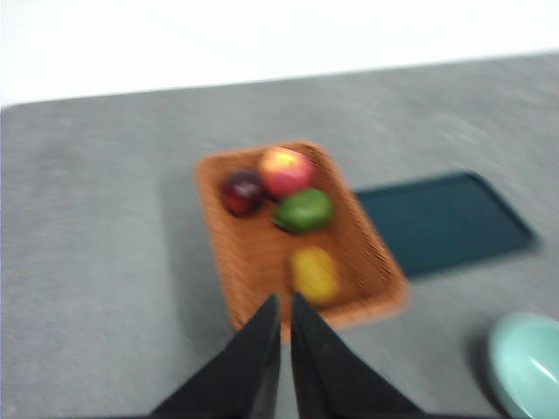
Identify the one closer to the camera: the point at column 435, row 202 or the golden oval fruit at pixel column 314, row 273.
The golden oval fruit at pixel column 314, row 273.
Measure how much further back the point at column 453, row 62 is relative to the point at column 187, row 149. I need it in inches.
11.1 in.
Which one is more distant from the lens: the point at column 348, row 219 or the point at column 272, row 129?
The point at column 272, row 129.
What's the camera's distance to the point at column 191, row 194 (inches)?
23.7 in.
